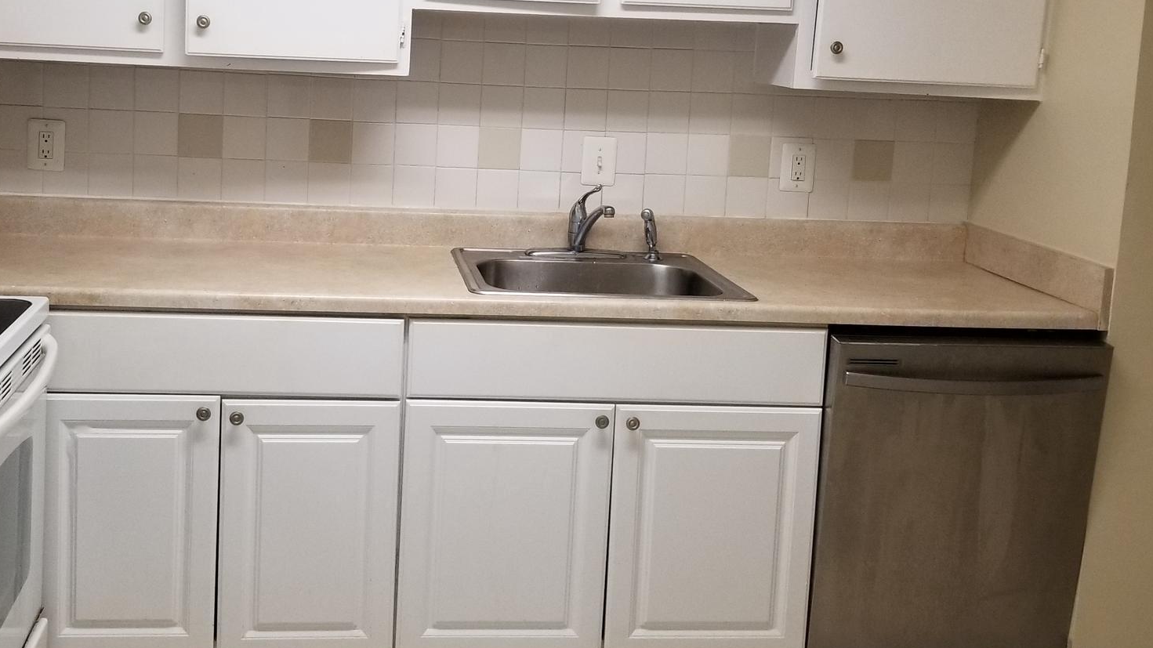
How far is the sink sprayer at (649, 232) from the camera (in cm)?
302.6
